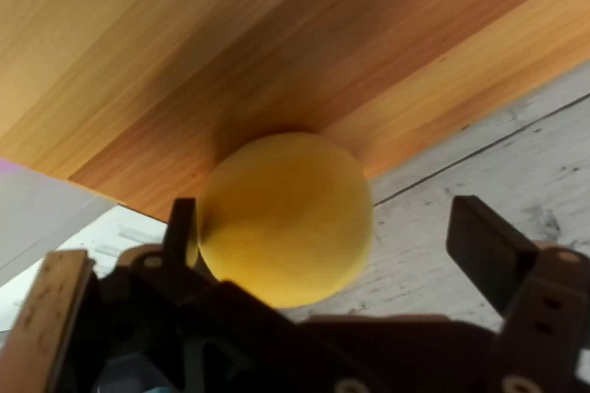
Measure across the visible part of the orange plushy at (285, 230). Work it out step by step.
Real span ≈ 6.0 cm
Opposite edges: (275, 134), (294, 307)
Span in pixels = √((294 − 275)² + (307 − 134)²) = 174 px
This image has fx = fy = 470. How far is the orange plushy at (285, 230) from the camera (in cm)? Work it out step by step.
Depth = focal length × real span / span in pixels = 470 × 6.0 / 174 = 16.2 cm
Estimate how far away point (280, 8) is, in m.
0.137
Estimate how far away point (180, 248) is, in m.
0.123
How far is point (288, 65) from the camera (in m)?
0.155
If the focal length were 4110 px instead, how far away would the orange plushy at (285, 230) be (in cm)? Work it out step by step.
Depth = focal length × real span / span in pixels = 4110 × 6.0 / 174 = 141.7 cm
